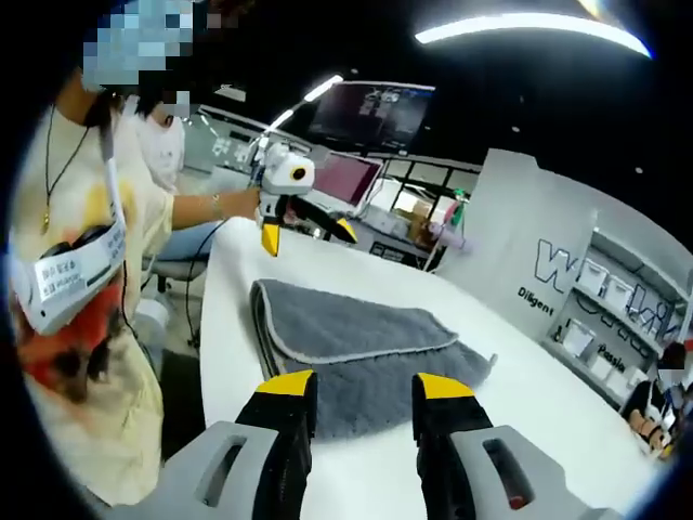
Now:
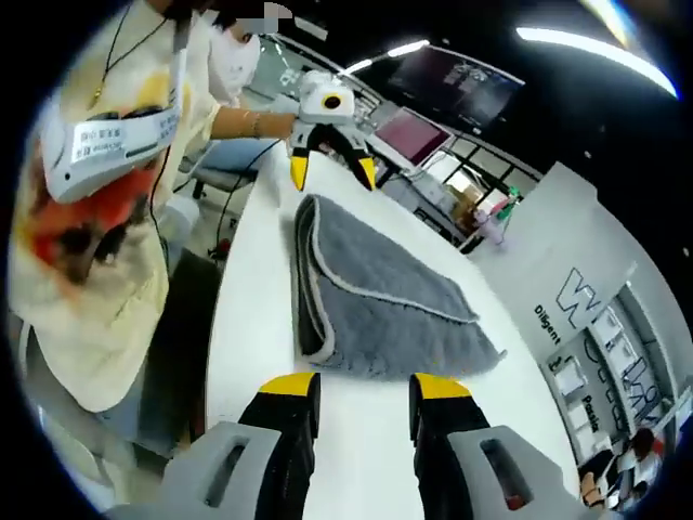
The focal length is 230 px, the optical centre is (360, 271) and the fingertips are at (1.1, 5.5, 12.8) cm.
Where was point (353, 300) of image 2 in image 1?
[321, 371]
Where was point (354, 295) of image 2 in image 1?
[321, 365]
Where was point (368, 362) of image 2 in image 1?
[350, 424]
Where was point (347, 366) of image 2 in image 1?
[330, 435]
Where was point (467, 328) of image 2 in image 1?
[448, 351]
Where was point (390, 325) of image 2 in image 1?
[365, 382]
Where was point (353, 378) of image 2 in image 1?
[339, 442]
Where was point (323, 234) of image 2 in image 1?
[277, 319]
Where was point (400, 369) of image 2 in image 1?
[385, 420]
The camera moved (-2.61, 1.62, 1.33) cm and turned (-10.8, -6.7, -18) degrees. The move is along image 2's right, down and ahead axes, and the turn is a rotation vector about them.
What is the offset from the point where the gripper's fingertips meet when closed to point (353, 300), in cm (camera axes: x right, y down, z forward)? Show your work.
In image 1: (321, 371)
Lens distortion: too large to triangulate
Depth ≈ 19.6 cm
Right of the camera = (x − centre x) × depth / focal length = (353 − 360) × 19.6 / 230 = -0.6 cm
Down from the camera = (y − centre y) × depth / focal length = (300 − 271) × 19.6 / 230 = 2.5 cm
Offset = (right, down, depth) − fingertips = (-0.6, 2.5, 19.6) − (1.1, 5.5, 12.8) = (-1.7, -3.0, 6.8) cm
Between the fingers? no
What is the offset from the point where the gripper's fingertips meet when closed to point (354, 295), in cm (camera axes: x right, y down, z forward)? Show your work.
In image 1: (321, 365)
Lens distortion: too large to triangulate
Depth ≈ 20.2 cm
Right of the camera = (x − centre x) × depth / focal length = (354 − 360) × 20.2 / 230 = -0.5 cm
Down from the camera = (y − centre y) × depth / focal length = (295 − 271) × 20.2 / 230 = 2.1 cm
Offset = (right, down, depth) − fingertips = (-0.5, 2.1, 20.2) − (1.1, 5.5, 12.8) = (-1.6, -3.4, 7.4) cm
Between the fingers? no
